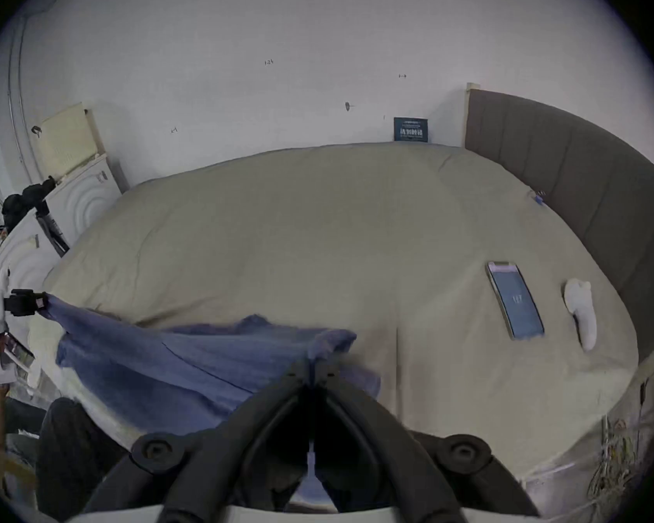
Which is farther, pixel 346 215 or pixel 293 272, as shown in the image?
pixel 346 215

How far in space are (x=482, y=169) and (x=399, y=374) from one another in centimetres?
71.0

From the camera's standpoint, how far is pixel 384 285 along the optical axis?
31.7 cm

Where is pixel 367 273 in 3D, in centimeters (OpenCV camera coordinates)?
(6.3, 1.8, 33.8)

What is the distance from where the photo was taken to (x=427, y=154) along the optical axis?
748 mm

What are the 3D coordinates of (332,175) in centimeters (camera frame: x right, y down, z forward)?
(2.0, -26.4, 64.2)

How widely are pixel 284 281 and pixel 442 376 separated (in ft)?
0.854

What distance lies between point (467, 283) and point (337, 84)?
3.328ft

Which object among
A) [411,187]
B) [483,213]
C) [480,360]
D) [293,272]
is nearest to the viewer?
[480,360]

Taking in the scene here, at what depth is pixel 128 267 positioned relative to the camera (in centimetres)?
40.7

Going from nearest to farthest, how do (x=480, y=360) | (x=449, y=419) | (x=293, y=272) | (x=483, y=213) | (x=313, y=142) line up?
(x=449, y=419), (x=480, y=360), (x=293, y=272), (x=483, y=213), (x=313, y=142)

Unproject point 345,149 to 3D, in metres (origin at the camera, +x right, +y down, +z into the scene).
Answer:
(0.085, -0.489, 0.883)

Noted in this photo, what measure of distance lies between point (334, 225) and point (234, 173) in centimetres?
60.3

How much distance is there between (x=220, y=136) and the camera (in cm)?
98.3

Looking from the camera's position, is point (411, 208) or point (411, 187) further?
point (411, 187)

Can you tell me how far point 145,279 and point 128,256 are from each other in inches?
6.90

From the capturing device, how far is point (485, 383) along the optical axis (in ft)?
0.634

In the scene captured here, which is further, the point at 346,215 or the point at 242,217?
the point at 242,217

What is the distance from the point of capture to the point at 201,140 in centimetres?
98.9

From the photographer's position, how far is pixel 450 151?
2.520 ft

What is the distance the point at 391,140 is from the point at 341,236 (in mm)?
867

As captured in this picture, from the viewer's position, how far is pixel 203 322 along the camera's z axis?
29.1 centimetres

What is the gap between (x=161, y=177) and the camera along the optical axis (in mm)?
1098
